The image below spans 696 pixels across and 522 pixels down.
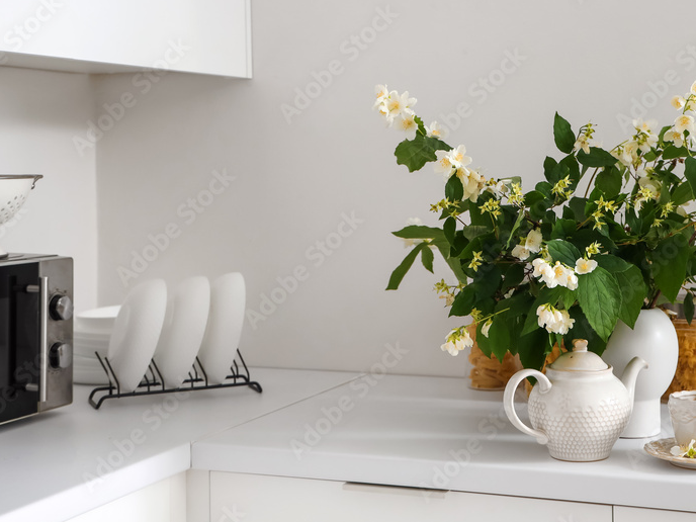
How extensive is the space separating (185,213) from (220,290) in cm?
39

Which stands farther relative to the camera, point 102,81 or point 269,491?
point 102,81

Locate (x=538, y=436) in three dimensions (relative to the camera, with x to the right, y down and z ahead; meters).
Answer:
(0.24, 0.22, 1.11)

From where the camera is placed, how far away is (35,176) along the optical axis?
1334mm

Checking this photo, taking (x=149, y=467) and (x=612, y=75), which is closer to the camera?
(x=149, y=467)

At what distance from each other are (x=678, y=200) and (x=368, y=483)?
54 centimetres

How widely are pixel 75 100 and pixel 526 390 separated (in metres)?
1.10

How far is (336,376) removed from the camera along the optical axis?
67.2 inches

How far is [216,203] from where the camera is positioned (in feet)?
6.04

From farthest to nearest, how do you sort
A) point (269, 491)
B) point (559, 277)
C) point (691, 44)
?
1. point (691, 44)
2. point (269, 491)
3. point (559, 277)

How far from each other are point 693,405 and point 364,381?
71 centimetres

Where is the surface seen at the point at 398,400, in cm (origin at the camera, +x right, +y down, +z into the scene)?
(8, 23, 147)

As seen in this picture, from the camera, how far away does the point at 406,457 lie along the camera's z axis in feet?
3.71

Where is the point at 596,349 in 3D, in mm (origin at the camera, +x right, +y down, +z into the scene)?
(329, 117, 1174)

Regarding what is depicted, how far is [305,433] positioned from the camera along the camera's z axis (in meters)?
1.27

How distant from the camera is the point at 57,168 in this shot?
1833mm

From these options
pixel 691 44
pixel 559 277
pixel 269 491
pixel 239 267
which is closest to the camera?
pixel 559 277

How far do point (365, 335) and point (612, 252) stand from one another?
67 cm

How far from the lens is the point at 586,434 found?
1078 mm

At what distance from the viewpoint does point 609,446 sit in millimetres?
1096

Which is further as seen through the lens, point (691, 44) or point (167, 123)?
point (167, 123)

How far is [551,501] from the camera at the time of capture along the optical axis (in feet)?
3.48

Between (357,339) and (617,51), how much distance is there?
2.33 ft
